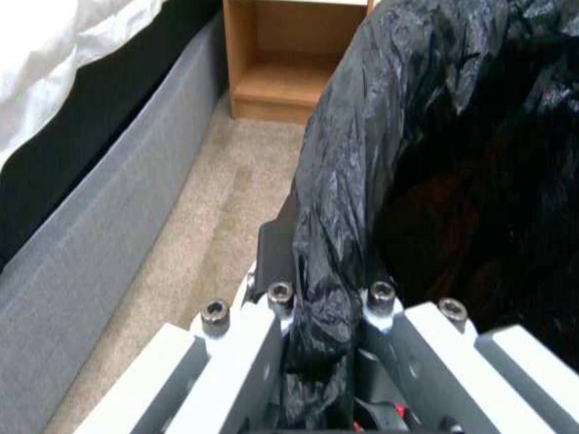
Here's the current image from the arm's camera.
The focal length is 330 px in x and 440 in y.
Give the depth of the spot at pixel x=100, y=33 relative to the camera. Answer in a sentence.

From the viewpoint of this photo, the spot at pixel x=100, y=33 is 18.6 in away.

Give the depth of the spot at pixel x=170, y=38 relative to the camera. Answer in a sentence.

From the viewpoint of this photo, the spot at pixel x=170, y=38 is 31.1 in away.

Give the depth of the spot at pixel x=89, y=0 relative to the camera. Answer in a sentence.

From the viewpoint of this photo, the spot at pixel x=89, y=0 is 17.0 in away.

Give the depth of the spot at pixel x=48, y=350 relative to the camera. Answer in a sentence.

From the viewpoint of this photo, the spot at pixel x=48, y=350 is 18.5 in away.

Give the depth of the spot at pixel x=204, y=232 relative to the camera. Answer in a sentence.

From the viewpoint of this photo, the spot at pixel x=204, y=232 is 29.4 in away.

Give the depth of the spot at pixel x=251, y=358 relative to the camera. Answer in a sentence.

From the viewpoint of this photo, the spot at pixel x=251, y=358 is 3.0 in away.

